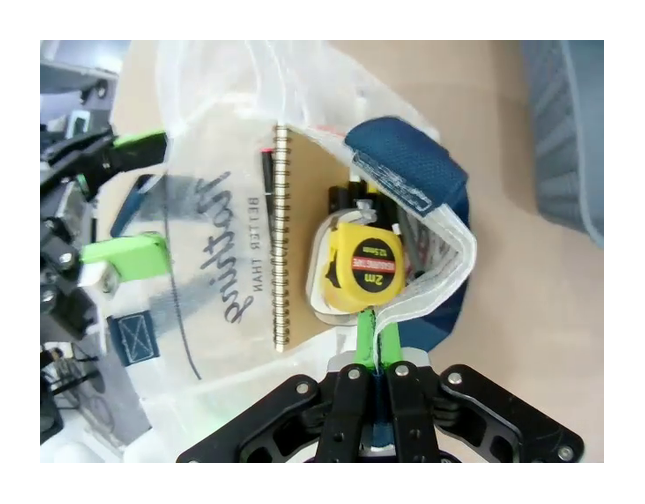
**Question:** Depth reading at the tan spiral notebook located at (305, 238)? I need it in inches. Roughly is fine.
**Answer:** 11 inches.

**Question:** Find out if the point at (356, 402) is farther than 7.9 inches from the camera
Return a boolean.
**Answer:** False

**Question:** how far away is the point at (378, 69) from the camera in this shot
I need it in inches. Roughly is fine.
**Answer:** 13 inches.

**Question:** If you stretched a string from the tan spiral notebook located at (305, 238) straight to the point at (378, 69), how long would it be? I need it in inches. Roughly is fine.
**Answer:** 9 inches.

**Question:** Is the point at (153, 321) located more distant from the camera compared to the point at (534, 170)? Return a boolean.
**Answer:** False

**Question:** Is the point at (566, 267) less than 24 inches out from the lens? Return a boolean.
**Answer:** True

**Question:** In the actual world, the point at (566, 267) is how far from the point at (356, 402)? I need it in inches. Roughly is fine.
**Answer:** 14 inches.

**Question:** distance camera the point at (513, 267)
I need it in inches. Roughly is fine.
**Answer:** 13 inches.

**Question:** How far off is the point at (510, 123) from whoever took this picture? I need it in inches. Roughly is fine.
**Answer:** 12 inches.

